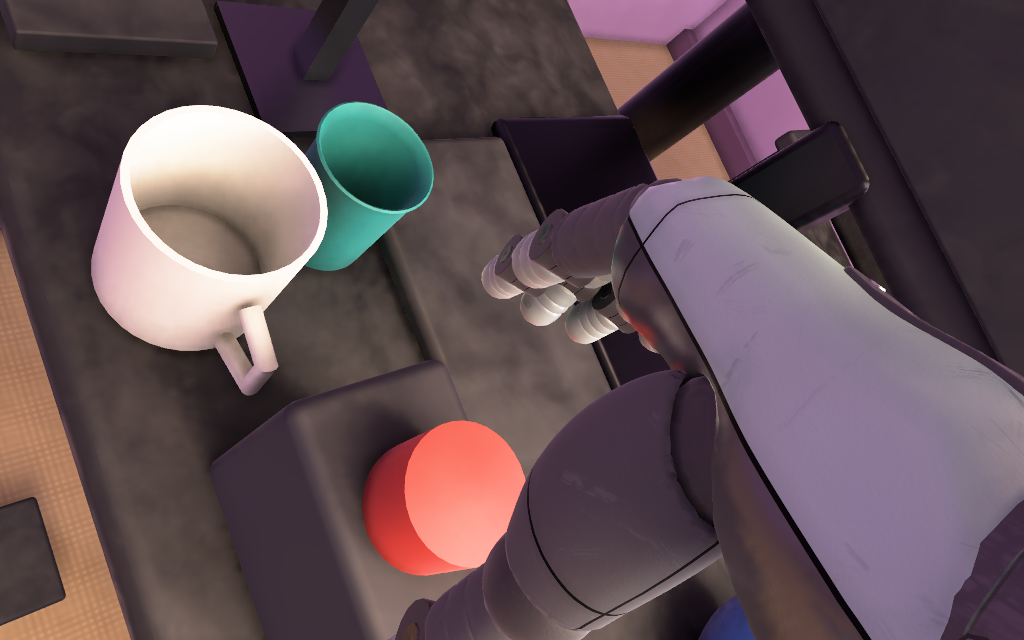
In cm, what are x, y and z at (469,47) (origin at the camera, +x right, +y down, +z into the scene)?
(-4.1, -26.3, 67.1)

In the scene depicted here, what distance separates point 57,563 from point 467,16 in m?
0.91

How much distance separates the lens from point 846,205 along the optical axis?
0.50m

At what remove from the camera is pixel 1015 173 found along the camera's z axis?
1.361ft

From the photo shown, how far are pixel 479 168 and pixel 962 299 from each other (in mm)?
369

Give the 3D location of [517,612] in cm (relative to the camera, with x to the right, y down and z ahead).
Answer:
(0.1, 4.9, 11.7)

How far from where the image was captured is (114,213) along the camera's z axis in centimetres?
33.6

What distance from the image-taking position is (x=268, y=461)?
32.3 cm

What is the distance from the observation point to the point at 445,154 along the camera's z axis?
22.58 inches

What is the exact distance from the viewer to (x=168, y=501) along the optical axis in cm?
38.4

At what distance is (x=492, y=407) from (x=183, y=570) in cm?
22.3

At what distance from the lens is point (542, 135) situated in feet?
2.15

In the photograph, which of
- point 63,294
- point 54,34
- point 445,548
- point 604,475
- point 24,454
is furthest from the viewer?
point 24,454

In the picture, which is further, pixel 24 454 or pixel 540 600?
pixel 24 454

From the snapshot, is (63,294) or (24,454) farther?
(24,454)

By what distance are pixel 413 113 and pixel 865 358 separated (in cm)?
56.1

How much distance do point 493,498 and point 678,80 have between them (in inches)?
25.64

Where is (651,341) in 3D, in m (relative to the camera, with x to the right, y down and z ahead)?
(0.025, 0.004, 0.124)

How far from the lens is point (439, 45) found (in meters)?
0.65

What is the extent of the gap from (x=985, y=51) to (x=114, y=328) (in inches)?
21.10

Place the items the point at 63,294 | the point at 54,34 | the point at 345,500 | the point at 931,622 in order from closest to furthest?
the point at 931,622 → the point at 345,500 → the point at 63,294 → the point at 54,34

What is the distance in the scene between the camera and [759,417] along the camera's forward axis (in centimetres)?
8.5

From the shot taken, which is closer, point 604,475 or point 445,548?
point 604,475
